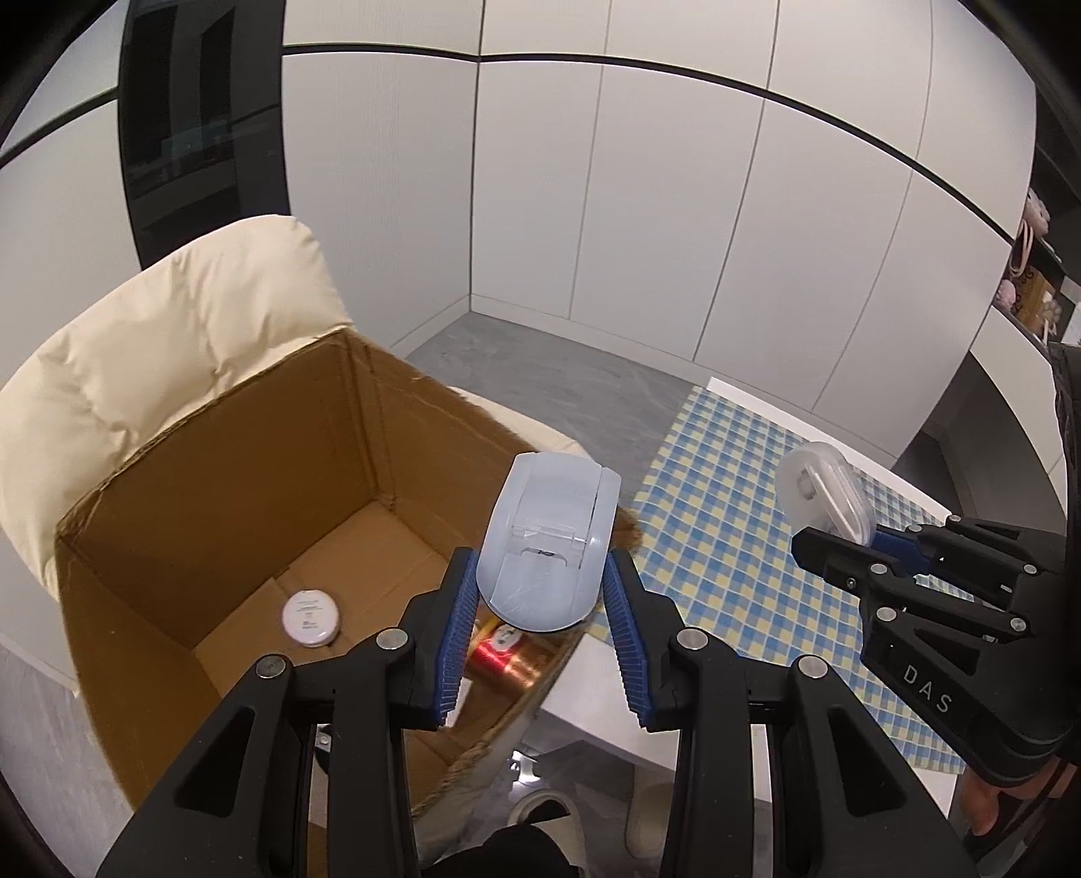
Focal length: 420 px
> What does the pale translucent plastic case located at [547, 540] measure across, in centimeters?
About 3.6 centimeters.
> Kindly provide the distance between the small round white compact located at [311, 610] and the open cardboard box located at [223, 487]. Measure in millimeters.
About 141 millimeters.
